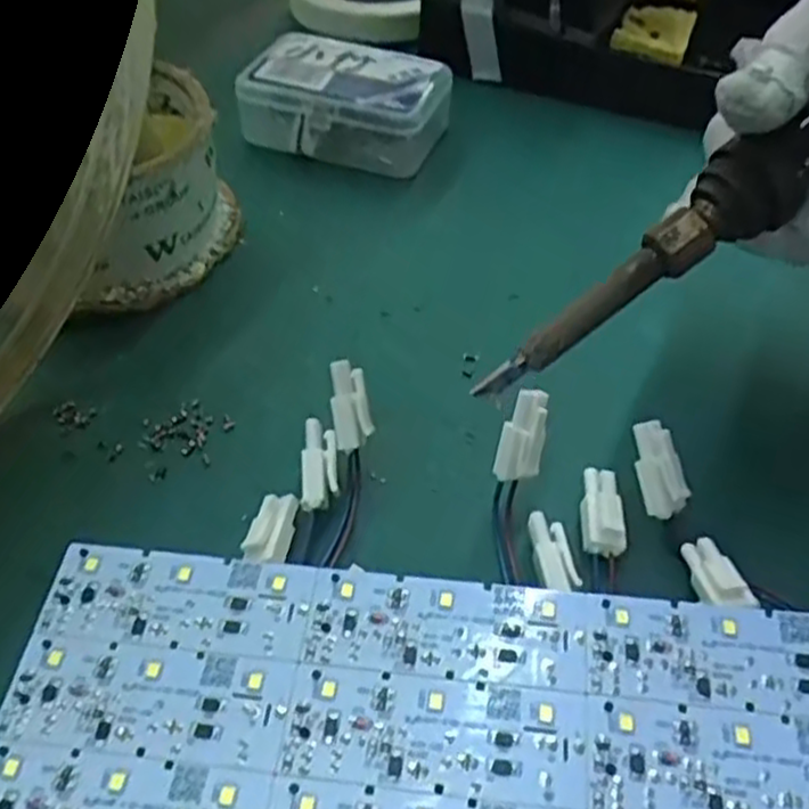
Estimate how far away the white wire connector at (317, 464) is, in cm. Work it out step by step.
Endpoints: (315, 417), (314, 510)
Actual span ≈ 2.6 cm
Apparent span = √((315 - 314)² + (510 - 417)²) = 93 px
Focal length ≈ 830 px
Depth = focal length × actual span / apparent span = 830 × 2.6 / 93 = 23.2 cm
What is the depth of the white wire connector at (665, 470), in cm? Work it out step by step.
Endpoints: (643, 422), (672, 517)
Actual span ≈ 2.7 cm
Apparent span = √((672 - 643)² + (517 - 422)²) = 99 px
Depth = focal length × actual span / apparent span = 830 × 2.7 / 99 = 22.6 cm
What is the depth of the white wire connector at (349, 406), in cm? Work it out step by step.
Endpoints: (341, 359), (358, 449)
Actual span ≈ 2.6 cm
Apparent span = √((358 - 341)² + (449 - 359)²) = 92 px
Depth = focal length × actual span / apparent span = 830 × 2.6 / 92 = 23.5 cm
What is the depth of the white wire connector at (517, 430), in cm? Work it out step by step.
Endpoints: (531, 389), (513, 480)
Actual span ≈ 2.5 cm
Apparent span = √((531 - 513)² + (480 - 389)²) = 93 px
Depth = focal length × actual span / apparent span = 830 × 2.5 / 93 = 22.3 cm
